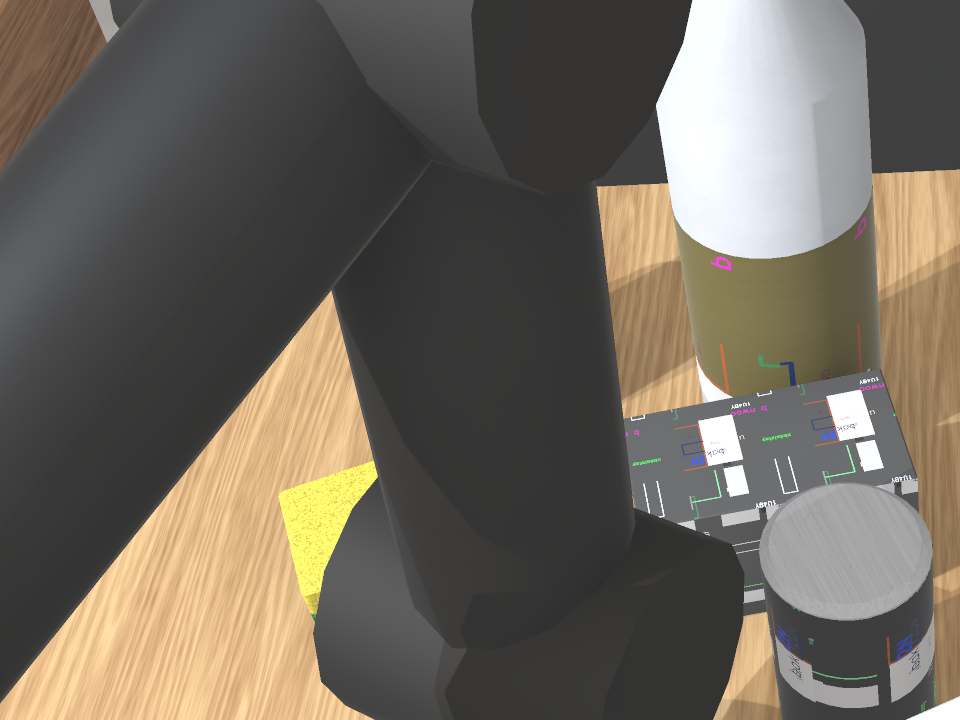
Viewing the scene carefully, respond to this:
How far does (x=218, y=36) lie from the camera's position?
1.255 feet

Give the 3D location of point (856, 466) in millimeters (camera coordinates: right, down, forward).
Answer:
(163, 46, 749)

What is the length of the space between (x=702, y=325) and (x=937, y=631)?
0.17 meters

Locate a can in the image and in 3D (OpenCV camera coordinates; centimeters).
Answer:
(850,605), at (13.9, 9.2, 64.9)

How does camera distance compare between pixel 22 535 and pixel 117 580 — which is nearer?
pixel 22 535

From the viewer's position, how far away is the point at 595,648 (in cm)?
52.7

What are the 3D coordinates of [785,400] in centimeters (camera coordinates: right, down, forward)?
(13.8, 1.8, 78.3)

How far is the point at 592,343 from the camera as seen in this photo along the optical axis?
484mm

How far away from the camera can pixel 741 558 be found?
769mm

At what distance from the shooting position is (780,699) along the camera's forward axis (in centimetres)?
73.7

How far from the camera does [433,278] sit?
44.4 centimetres

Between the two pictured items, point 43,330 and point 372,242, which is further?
point 372,242

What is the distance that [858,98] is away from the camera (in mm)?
702

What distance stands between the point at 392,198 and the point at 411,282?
0.138 feet

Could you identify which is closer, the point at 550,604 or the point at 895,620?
the point at 550,604

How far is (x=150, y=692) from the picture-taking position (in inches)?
33.02

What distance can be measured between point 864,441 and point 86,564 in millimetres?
447

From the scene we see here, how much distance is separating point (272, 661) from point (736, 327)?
27.5 centimetres
